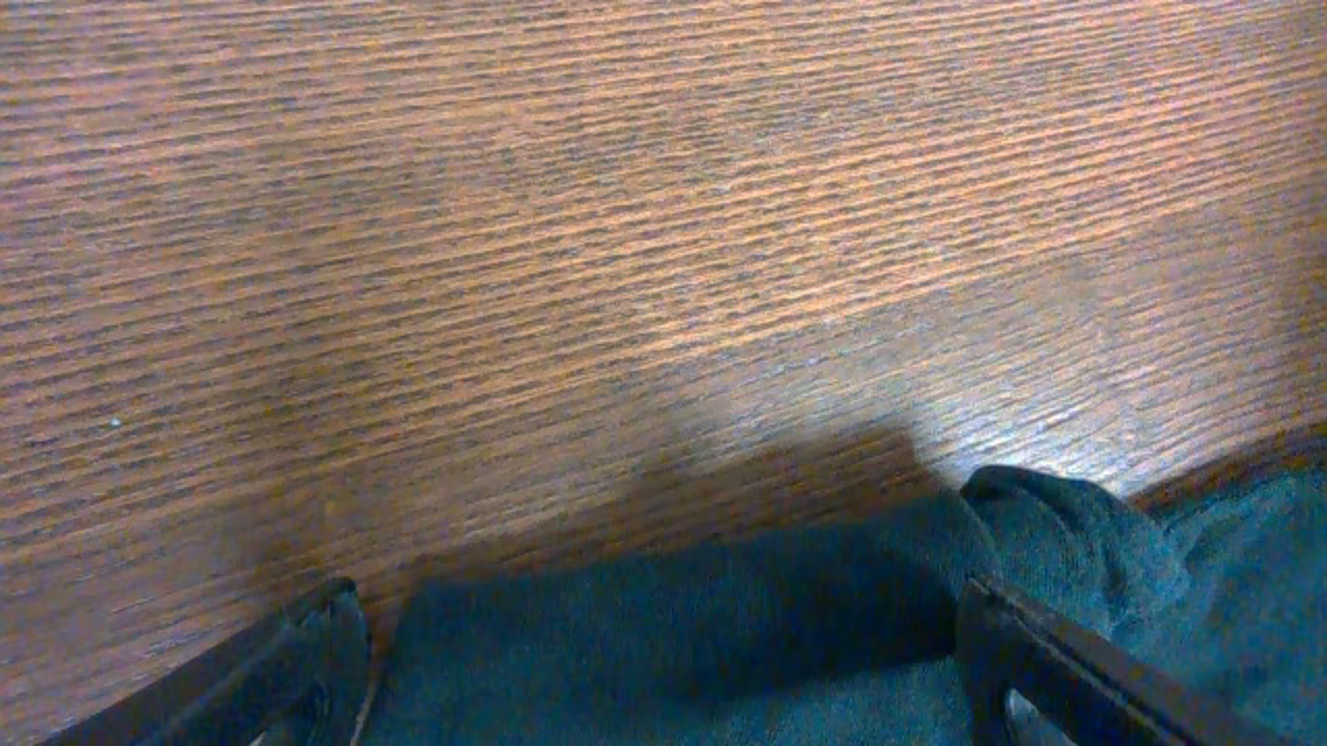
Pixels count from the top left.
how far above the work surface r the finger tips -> 1.8 cm
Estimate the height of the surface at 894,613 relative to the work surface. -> 2.1 cm
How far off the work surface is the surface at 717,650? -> 1.6 cm
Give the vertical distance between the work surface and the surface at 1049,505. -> 2.2 cm
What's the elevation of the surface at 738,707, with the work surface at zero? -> 1.6 cm
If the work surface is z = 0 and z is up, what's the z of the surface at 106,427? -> 0.0 cm
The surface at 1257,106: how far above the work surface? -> 0.0 cm
